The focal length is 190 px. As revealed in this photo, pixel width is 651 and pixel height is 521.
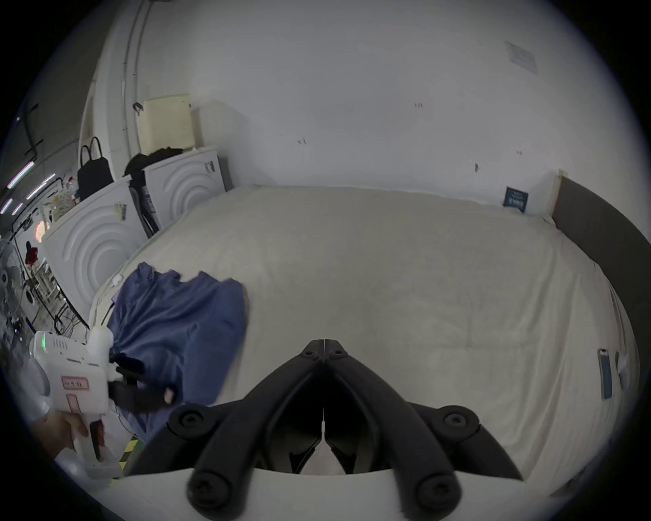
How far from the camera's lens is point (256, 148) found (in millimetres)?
1097

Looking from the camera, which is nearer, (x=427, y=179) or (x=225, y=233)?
(x=225, y=233)

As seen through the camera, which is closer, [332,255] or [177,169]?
[332,255]

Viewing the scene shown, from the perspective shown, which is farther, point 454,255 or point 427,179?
point 427,179

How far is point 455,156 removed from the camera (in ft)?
2.458

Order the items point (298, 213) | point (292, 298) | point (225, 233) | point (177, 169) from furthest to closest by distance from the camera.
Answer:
point (177, 169)
point (298, 213)
point (225, 233)
point (292, 298)

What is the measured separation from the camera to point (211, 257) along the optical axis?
0.467m

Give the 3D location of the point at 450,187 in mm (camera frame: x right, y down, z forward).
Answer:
(668, -395, 843)

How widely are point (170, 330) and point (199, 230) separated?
477 millimetres

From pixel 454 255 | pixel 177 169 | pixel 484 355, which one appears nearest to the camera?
pixel 484 355

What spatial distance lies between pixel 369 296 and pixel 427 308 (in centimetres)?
10.4

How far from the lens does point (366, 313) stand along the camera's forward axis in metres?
0.300

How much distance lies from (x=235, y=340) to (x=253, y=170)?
1258 millimetres

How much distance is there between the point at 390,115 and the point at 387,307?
95.7cm

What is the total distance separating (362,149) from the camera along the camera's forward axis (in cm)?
91.1

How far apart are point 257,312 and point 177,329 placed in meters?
0.163

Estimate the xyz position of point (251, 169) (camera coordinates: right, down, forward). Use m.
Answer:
(-0.525, -0.644, 1.202)

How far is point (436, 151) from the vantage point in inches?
30.50

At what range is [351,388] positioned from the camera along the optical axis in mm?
66

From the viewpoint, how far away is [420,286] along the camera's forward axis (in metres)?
0.335

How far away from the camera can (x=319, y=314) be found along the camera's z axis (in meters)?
0.306

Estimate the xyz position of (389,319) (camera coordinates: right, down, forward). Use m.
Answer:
(0.101, 0.092, 0.285)

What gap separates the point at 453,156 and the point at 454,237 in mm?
620
